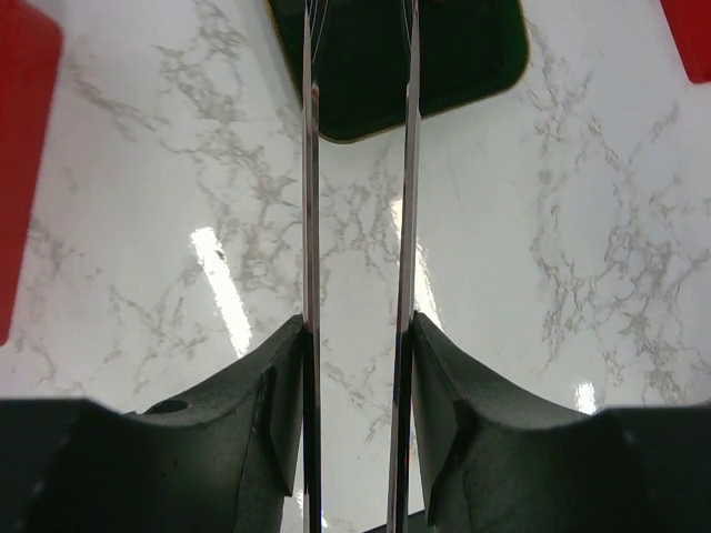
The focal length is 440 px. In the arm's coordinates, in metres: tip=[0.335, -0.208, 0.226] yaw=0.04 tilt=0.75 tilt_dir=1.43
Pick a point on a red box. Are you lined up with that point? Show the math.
Red box: at (30, 38)
Where the gripper would land if it went straight down: (317, 253)
Gap right in the picture ≈ -0.174 m
Gap up in the picture ≈ 0.142 m
Picture right, in the arm's axes = (cos(yaw), sin(yaw)) = (cos(0.04), sin(0.04)) = (0.999, 0.040)
Picture up, in the arm's axes = (-sin(yaw), cos(yaw)) = (-0.040, 0.999)
Move = gap right × picture right + gap up × picture up = -0.174 × (0.999, 0.040) + 0.142 × (-0.040, 0.999) = (-0.180, 0.135) m
Target = tip + move = (0.335, -0.208) + (-0.180, 0.135) = (0.155, -0.073) m
Length of the move = √((-0.180)² + 0.135²) = 0.225 m
Lined up (within 0.02 m)? 0.225 ≥ 0.02, so no
